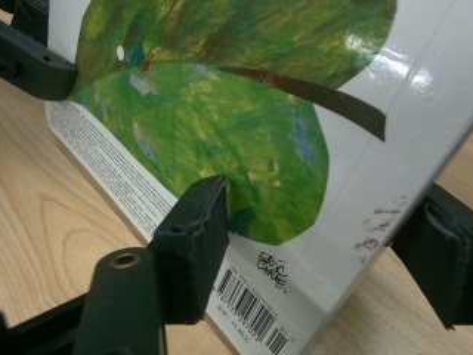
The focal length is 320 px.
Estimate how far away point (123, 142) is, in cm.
13.4
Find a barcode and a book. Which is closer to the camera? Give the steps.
Barcode: pixel (238, 296), depth: about 9.7 cm
Book: pixel (317, 99), depth: about 7.5 cm
Depths: 7.5 < 9.7
Closer to the camera: book
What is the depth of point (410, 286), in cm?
13.6
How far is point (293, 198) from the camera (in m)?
0.083
